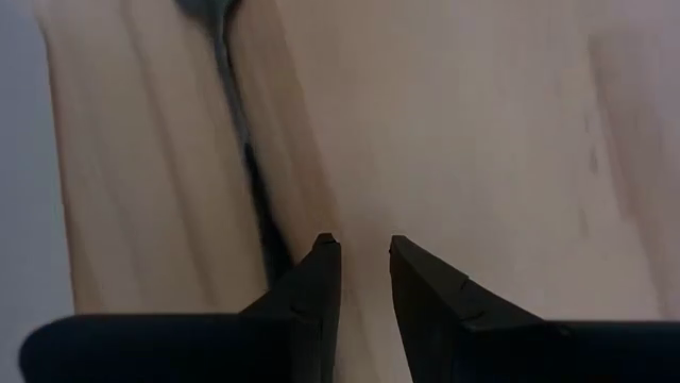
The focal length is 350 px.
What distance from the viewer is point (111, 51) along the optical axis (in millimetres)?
117

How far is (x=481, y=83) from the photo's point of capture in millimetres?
128

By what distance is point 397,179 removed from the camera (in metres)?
0.12

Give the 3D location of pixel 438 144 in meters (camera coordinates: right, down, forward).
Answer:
(0.035, -0.019, 0.126)

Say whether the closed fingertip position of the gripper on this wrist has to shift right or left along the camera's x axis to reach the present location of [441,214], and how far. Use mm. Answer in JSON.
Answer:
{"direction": "right", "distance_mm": 26}

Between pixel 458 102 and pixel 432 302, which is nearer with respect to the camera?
pixel 432 302

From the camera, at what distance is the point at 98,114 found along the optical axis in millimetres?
116

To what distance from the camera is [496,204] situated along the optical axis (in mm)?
128

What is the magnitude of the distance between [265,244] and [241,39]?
7.2cm

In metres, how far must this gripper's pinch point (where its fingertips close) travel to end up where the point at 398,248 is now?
0.01

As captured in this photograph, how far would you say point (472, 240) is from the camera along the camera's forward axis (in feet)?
0.42

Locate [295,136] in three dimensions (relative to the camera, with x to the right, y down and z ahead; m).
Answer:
(-0.016, -0.021, 0.122)

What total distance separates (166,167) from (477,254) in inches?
4.56

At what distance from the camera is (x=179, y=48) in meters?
0.12

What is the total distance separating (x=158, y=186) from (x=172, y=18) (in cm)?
5.9

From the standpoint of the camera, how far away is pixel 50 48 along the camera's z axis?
115 mm

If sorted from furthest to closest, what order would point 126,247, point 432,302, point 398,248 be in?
point 126,247 → point 398,248 → point 432,302

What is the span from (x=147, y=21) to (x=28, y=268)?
93 millimetres

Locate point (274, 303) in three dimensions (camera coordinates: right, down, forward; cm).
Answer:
(-1.2, 2.0, 6.3)

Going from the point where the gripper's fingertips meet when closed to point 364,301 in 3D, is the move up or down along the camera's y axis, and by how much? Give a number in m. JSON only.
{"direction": "down", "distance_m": 0.019}

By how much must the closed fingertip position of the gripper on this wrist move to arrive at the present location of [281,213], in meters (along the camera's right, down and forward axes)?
(-0.032, -0.013, 0.012)

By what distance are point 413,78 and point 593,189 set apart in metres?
0.08

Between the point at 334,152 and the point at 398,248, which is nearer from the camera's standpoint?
the point at 398,248

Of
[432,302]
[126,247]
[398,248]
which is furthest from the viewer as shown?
[126,247]

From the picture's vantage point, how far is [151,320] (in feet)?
0.11

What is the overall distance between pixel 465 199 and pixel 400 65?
0.180 ft
